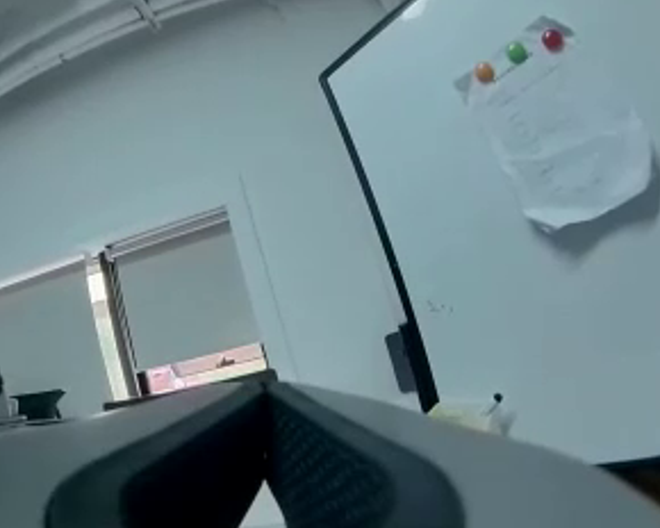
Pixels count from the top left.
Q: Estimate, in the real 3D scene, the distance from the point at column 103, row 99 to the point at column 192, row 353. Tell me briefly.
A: I get 4.9 feet.
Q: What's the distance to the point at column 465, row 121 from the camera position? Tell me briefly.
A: About 1.8 feet.
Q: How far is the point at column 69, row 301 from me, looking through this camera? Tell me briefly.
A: Depth: 5.0 feet.
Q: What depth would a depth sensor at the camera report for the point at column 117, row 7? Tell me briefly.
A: About 4.0 feet.
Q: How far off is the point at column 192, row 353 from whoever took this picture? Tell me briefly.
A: The camera is 5.1 feet from the point at column 192, row 353.
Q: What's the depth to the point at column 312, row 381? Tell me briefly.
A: About 4.6 feet from the camera.
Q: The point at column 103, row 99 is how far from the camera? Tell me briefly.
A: Looks like 4.9 feet.
